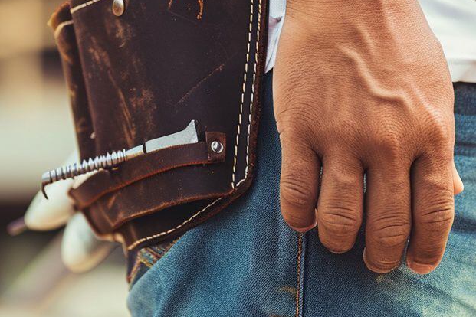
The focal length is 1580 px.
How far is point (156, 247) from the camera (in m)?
0.922
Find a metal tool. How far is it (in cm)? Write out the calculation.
Position in the image: (123, 155)
Edges: (42, 181), (201, 130)
Size in pixels = sqrt((201 - 42)^2 + (181 - 130)^2) = 167 px
True size: about 9.8 cm
Distance = focal length * true size / size in pixels = 1580 * 9.8 / 167 = 92.7 cm
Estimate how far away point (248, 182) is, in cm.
89.2
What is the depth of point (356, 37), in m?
0.846
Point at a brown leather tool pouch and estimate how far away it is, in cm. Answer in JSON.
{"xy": [165, 89], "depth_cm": 92.0}
